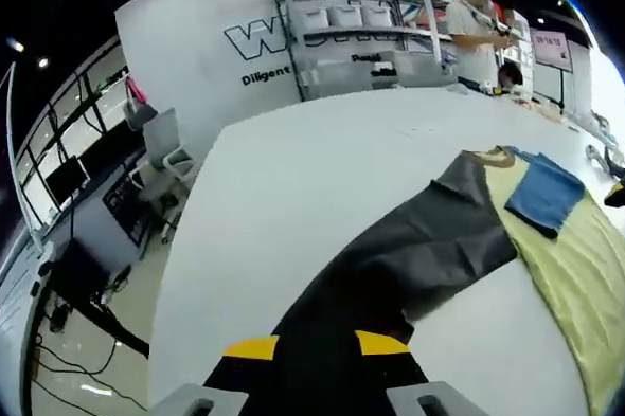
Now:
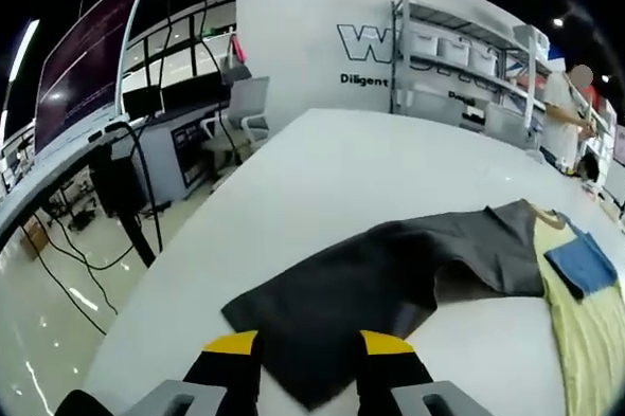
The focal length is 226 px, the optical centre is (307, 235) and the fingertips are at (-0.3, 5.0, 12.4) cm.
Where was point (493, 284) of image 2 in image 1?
[462, 280]
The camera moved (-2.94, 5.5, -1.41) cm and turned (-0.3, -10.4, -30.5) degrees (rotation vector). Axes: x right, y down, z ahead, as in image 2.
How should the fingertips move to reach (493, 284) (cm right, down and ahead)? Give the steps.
Match in image 1: (462, 280)
Lens distortion: too large to triangulate
Estimated depth ≈ 13.4 cm
Right of the camera ≈ 15.1 cm
Down from the camera ≈ 4.0 cm
Offset = (right, down, depth) - fingertips = (15.1, 4.0, 13.4) - (-0.3, 5.0, 12.4) = (15.4, -1.0, 1.0) cm
Is that point where the fingertips would close? no
